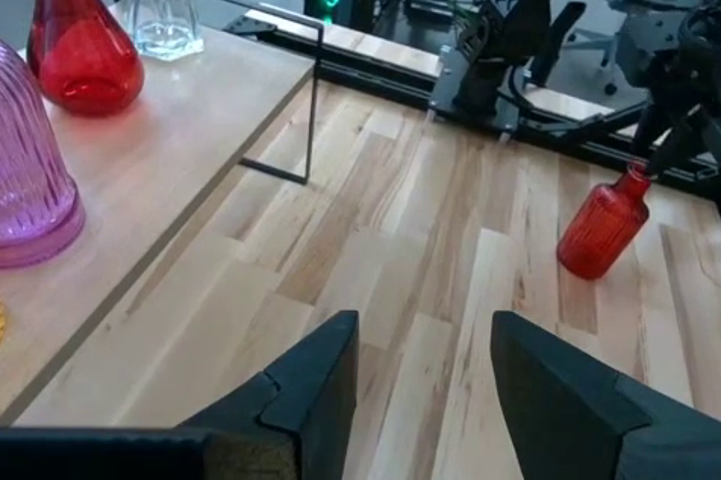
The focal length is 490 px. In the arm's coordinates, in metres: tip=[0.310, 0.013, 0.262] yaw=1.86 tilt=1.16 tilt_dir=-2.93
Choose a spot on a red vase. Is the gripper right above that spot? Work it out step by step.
Red vase: pixel (612, 215)
Going straight down, the gripper lands: below the picture
Error right in the picture ≈ 0.241 m
Error up in the picture ≈ 0.300 m
Picture right, in the arm's axes = (cos(yaw), sin(yaw)) = (cos(1.86), sin(1.86)) = (-0.285, 0.958)
Picture up, in the arm's axes = (-sin(yaw), cos(yaw)) = (-0.958, -0.285)
Move = error right * picture right + error up * picture up = 0.241 * (-0.285, 0.958) + 0.300 * (-0.958, -0.285) = (-0.356, 0.145) m
New position = tip + move = (0.310, 0.013) + (-0.356, 0.145) = (-0.046, 0.158) m
Distance to move = sqrt((-0.356)^2 + 0.145^2) = 0.384 m
Lined up (within 0.02 m)? 0.384 >= 0.02, so no
